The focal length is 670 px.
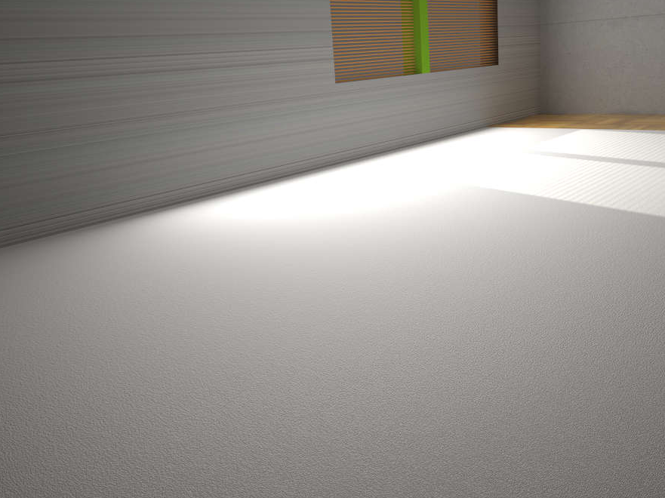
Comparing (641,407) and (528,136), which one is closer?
(641,407)

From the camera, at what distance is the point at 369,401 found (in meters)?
1.77

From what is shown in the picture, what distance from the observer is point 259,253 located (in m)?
3.14

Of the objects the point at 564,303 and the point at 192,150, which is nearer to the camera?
the point at 564,303

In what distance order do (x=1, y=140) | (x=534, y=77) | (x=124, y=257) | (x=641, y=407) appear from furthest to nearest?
(x=534, y=77) > (x=1, y=140) > (x=124, y=257) > (x=641, y=407)

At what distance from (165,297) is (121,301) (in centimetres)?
17

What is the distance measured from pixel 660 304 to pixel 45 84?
320cm

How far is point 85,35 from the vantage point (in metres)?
3.75

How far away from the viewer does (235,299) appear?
2.57m

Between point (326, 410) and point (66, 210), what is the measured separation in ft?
8.71

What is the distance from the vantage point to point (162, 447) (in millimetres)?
1631

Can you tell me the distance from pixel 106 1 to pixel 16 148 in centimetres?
101

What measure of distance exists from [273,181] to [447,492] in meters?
3.77

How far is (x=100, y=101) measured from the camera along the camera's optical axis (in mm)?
3878

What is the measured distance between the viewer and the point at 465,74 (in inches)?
270

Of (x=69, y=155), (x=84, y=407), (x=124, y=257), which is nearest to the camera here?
(x=84, y=407)

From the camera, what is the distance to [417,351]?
79.9 inches

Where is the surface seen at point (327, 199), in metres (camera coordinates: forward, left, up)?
(4.21, 0.03, 0.31)

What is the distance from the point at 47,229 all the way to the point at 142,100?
3.16 ft

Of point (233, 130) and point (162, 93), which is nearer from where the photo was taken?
point (162, 93)

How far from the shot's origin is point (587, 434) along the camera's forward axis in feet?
5.10

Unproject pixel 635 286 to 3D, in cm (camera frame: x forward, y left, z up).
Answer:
(241, -109, -13)

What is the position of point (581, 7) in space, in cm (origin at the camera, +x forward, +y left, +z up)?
(763, -293, 284)
